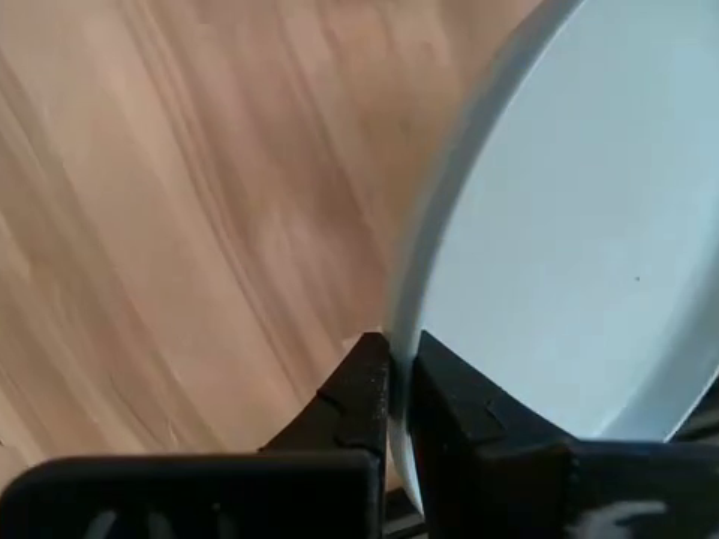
Query: Give the depth of the point at x=551, y=72 relative to the camera. No need to be exact.
Result: 117 mm.
Query: For this image, determine the depth of the point at x=84, y=449. No need to be exact.
Result: 243 mm.
Query: Pick the farther one: the point at x=584, y=29 or the point at x=0, y=57.
Result: The point at x=0, y=57.
Query: From where this photo was taken, how far away is the point at x=23, y=142? No need to be exact.
Result: 203 mm.
Query: What's the depth to the point at x=580, y=340? No need to be exact.
Result: 169 mm.
Query: How far is the point at x=453, y=57 located from the point at x=551, y=72? No need to be exact.
Result: 92 mm.
Query: What is the distance between the point at x=580, y=340 and the point at x=584, y=29, measured point to point? No need to be exact.
Result: 100 mm.
